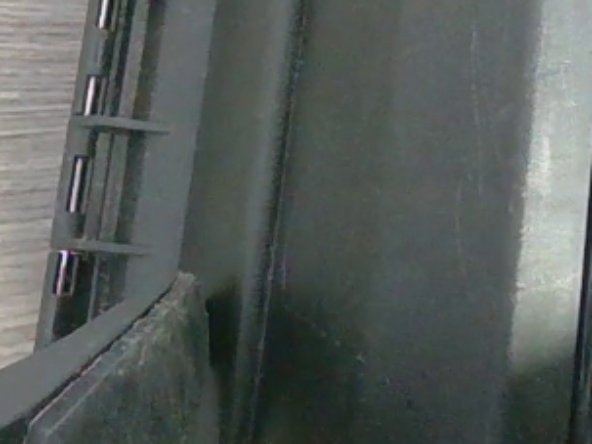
Do you think the surface at (129, 110) or the surface at (301, 36) is closer to the camera?
Answer: the surface at (301, 36)
Checking: how far is the surface at (90, 407) from the surface at (129, 110)?
Answer: 91 millimetres
How far does the surface at (301, 36) sit from the surface at (194, 36)?
Answer: 31 millimetres
Distance from camera to the surface at (194, 36) minus distance to the surface at (90, 407): what is it?
Answer: 70 millimetres
what's the real distance the surface at (10, 292) to the surface at (71, 51)
Answer: 78 millimetres
the surface at (579, 274) further than 200 millimetres from cam
Answer: nope
